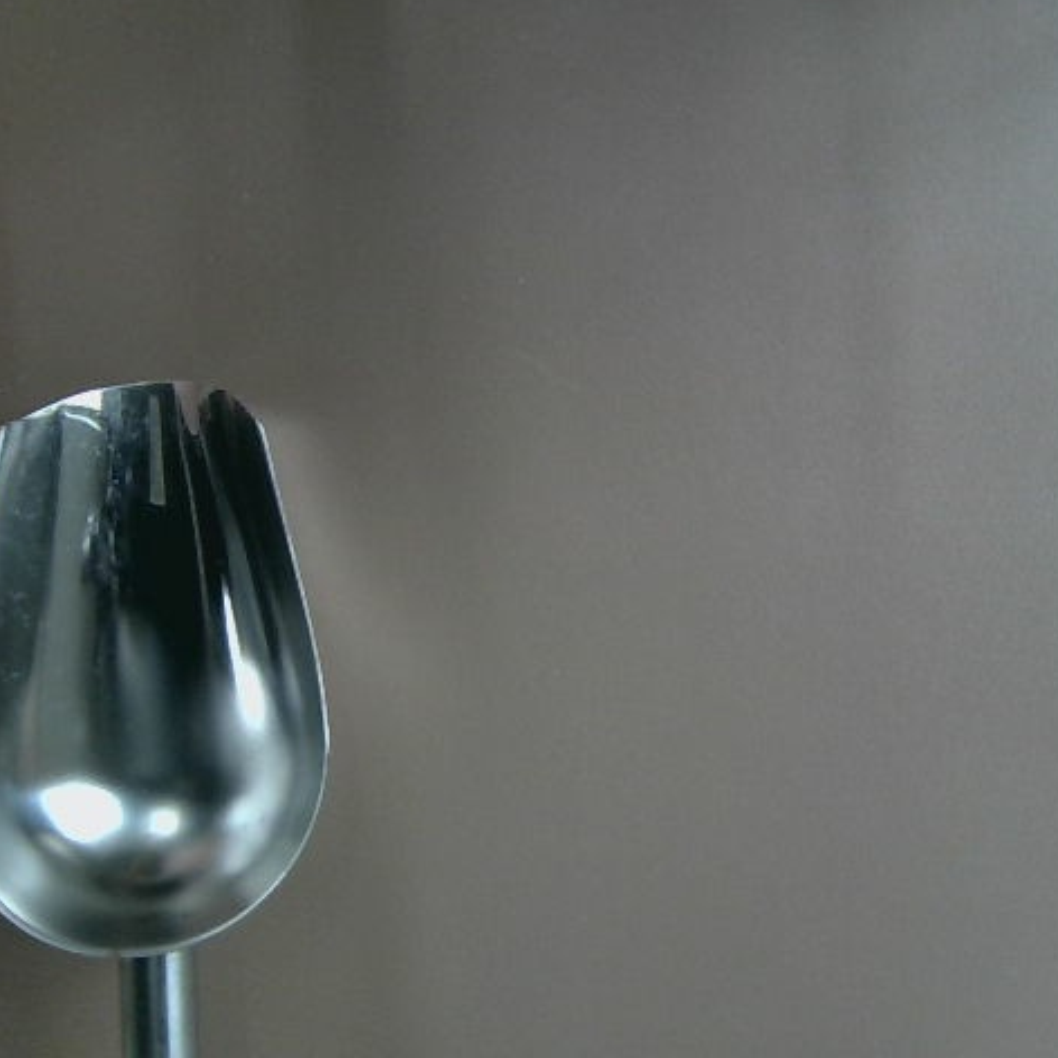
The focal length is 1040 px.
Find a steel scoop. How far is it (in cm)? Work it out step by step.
Position in the image: (135, 756)
Opposite edges: (109, 954), (181, 385)
Size in the image = √((181 − 109)² + (954 − 385)²) = 574 px
Actual size ≈ 14.5 cm
Depth = focal length × actual size / size in the image = 1040 × 14.5 / 574 = 26.3 cm
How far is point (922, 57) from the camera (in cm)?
28.8
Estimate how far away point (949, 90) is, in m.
0.29
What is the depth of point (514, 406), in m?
0.29
